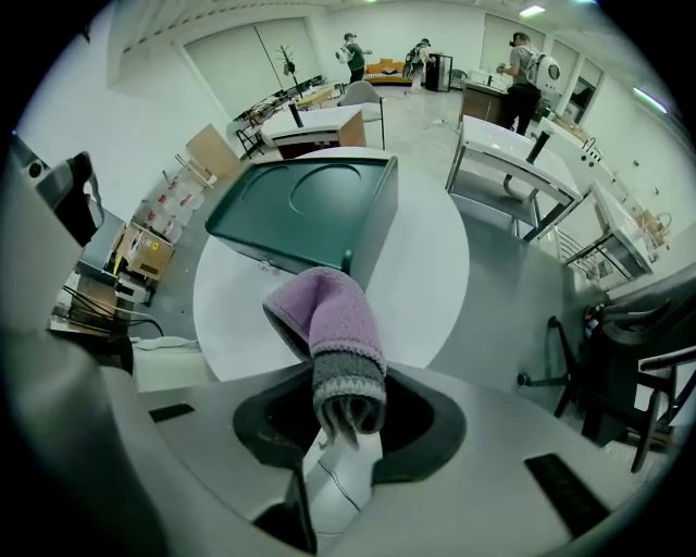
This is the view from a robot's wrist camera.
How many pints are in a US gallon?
8 pints

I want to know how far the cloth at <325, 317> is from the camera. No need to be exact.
The depth of the cloth at <325, 317> is 99 millimeters.

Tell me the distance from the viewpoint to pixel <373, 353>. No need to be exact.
Pixel <373, 353> lies at roughly 77 millimeters from the camera.

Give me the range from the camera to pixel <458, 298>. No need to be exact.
The distance from the camera to pixel <458, 298> is 162 millimeters.

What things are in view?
cloth, green bin, round table, carts, chairs, cardboard box, people

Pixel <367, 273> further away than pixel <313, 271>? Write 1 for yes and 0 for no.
1

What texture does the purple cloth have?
fuzzy, like terry cloth

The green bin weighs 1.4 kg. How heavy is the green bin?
1.4 kg

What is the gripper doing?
holding a folded cloth

